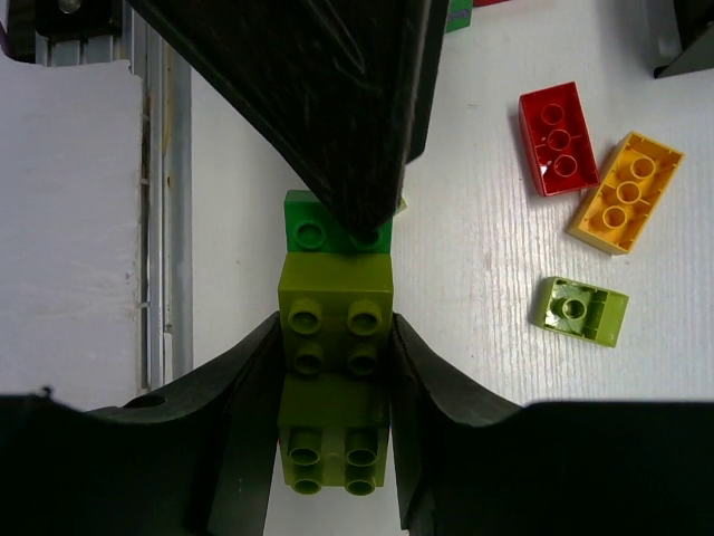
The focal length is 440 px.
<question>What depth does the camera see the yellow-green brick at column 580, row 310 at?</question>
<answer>The yellow-green brick at column 580, row 310 sits about 25.7 centimeters away.</answer>
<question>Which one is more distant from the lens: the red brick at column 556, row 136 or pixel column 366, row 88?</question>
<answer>The red brick at column 556, row 136 sits farther back.</answer>
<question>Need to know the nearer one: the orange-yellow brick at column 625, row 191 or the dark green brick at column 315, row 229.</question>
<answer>The dark green brick, by the look of it.</answer>
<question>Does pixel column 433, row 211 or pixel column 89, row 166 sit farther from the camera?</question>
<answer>I think pixel column 89, row 166.</answer>
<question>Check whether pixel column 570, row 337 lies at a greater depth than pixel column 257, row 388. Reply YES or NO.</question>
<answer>YES</answer>
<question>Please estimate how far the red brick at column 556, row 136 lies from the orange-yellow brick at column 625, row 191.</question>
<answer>5.2 centimeters or so.</answer>
